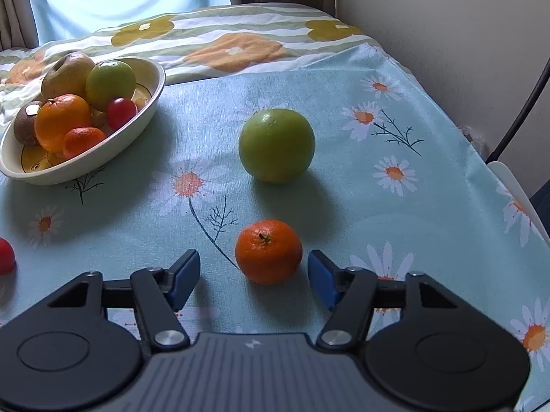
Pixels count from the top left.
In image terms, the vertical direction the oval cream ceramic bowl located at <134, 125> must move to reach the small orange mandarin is down.
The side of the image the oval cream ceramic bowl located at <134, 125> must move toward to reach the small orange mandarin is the right.
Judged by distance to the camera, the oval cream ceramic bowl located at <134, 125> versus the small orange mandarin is farther.
